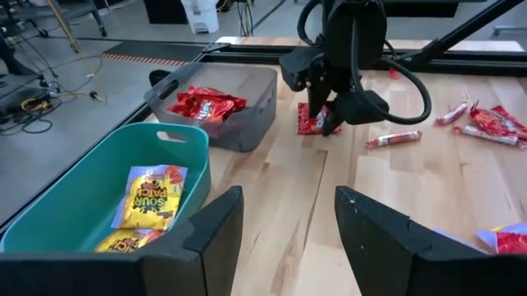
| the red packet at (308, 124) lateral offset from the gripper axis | right: 6.0 centimetres |
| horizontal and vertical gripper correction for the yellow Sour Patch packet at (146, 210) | left: 15.3 centimetres, then down: 12.1 centimetres |
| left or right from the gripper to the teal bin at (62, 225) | left |
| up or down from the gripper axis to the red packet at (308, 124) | down |
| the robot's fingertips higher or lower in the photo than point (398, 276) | higher |
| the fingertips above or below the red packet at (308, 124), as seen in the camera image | below |
